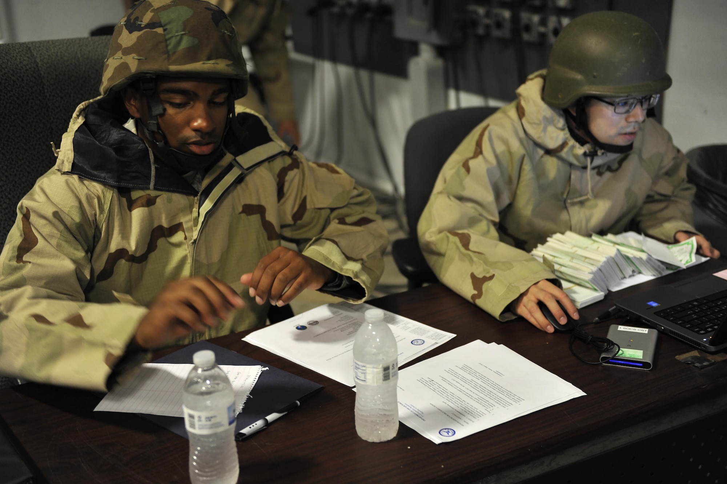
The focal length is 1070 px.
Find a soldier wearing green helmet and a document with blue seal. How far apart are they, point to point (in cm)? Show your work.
Soldier wearing green helmet: pixel (559, 171), depth ≈ 208.8 cm
Document with blue seal: pixel (337, 337), depth ≈ 174.4 cm
Difference in the image plane ≈ 51.8 cm
Depth difference = 208.8 - 174.4 = 34.4 cm
Total distance = √(difference in the image plane² + depth difference²) = √(51.8² + 34.4²) = 62.2 cm
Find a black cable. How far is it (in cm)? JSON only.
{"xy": [371, 104], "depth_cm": 407.8}
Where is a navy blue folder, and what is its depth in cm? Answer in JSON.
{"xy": [259, 398], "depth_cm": 156.9}
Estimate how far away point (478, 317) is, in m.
1.81
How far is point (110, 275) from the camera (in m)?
1.80
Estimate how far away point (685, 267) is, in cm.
198.1
